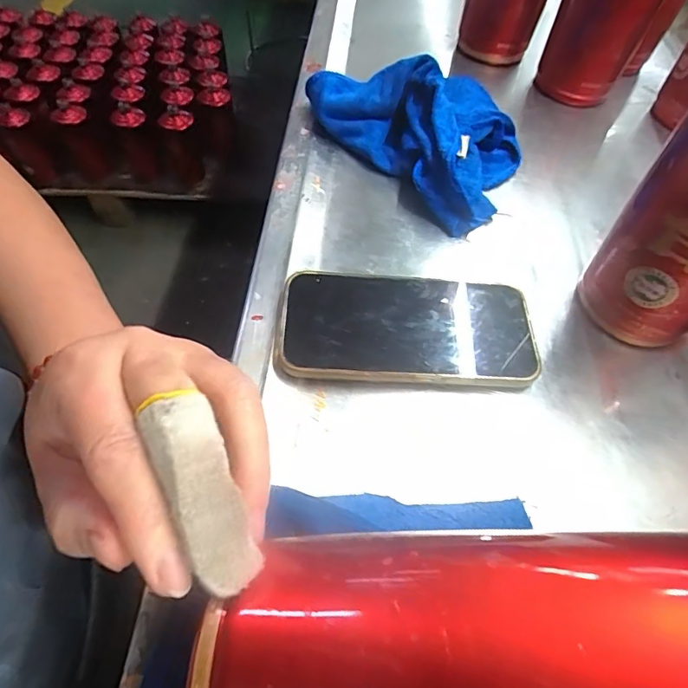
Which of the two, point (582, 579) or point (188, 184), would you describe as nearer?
point (582, 579)

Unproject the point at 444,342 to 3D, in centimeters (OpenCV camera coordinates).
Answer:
(6.3, -0.1, 30.0)

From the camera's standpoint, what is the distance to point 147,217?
4.160ft

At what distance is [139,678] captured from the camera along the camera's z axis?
19.3 cm

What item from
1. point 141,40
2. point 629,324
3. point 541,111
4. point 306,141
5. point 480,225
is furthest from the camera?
point 141,40

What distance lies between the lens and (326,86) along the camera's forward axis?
40.4 cm

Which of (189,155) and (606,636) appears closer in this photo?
(606,636)

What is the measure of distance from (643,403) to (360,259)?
0.204m

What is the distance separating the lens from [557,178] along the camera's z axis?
1.353 ft

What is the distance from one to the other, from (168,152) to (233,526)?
133.9cm

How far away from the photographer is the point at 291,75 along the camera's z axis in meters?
1.650

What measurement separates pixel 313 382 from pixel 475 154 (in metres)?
0.230

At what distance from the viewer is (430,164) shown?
1.203 ft

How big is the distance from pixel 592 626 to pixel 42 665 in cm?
19.3

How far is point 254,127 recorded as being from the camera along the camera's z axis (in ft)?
4.328

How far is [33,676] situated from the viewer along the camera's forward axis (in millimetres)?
179

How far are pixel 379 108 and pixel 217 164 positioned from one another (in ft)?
3.297

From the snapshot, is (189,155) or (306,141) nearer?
(306,141)

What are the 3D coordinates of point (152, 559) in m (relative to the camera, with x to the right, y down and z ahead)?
(-0.055, 0.062, 0.138)

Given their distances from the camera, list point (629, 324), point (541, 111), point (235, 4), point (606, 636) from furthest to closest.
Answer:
point (235, 4)
point (541, 111)
point (629, 324)
point (606, 636)

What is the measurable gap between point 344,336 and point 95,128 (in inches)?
50.27

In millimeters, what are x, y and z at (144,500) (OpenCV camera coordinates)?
(-60, 47, 144)

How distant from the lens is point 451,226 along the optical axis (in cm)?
36.2
